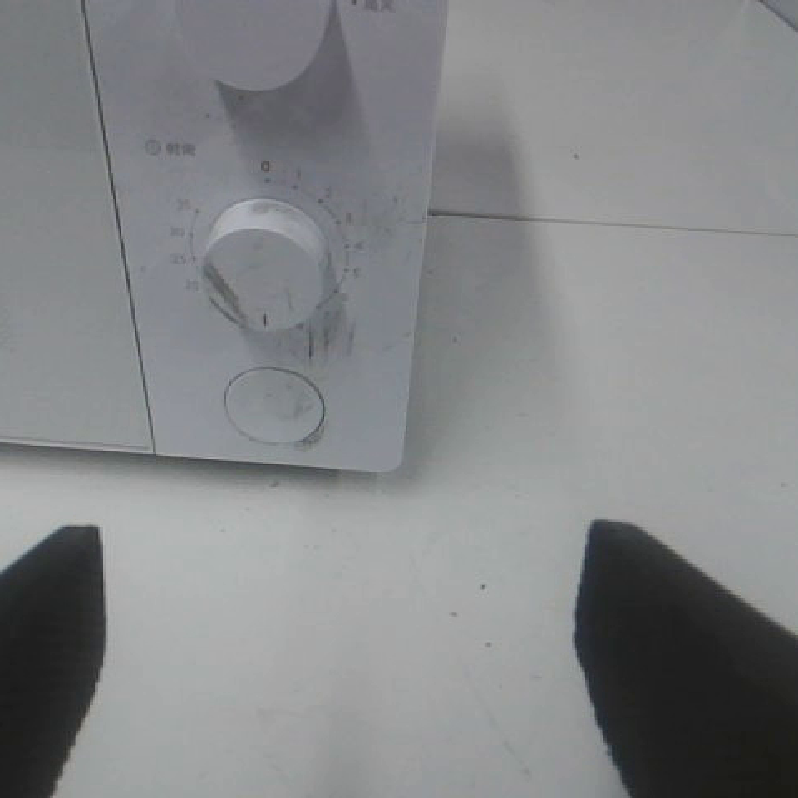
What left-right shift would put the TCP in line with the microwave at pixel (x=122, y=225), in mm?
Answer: 64 mm to the left
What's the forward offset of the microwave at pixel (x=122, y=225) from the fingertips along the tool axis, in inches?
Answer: 6 in
